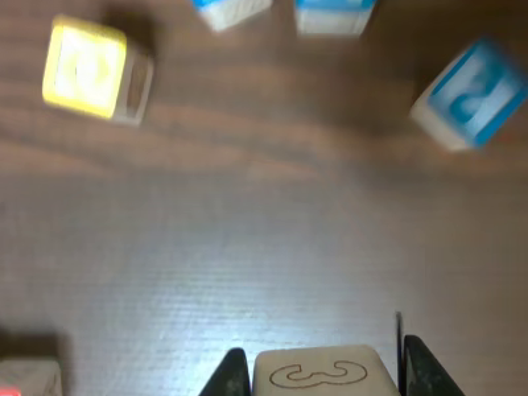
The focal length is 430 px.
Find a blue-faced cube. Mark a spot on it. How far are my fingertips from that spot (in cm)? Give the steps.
Where the fingertips would meet: pixel (311, 383), depth ≈ 9.5 cm
Blue-faced cube: pixel (477, 94), depth ≈ 16.8 cm
Ahead = object depth − fingertip depth = 16.8 − 9.5 = 7.3 cm
Right of the fingertips ≈ 6.5 cm
Down from the fingertips ≈ -8.7 cm
Straight-line distance = √(ahead² + right² + down²) = √(7.3² + 6.5² + (-8.7)²) = 13.1 cm
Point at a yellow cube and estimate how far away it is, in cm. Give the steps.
Pixel: (98, 71)
Opposite edges: (87, 114), (108, 28)
Size in the image = √((108 − 87)² + (114 − 28)²) = 89 px
Actual size ≈ 3.4 cm
Distance from the camera = focal length × actual size ÷ size in the image = 430 × 3.4 ÷ 89 = 16.4 cm
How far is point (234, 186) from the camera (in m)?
0.204
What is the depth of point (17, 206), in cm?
20.6
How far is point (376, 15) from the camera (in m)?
0.192
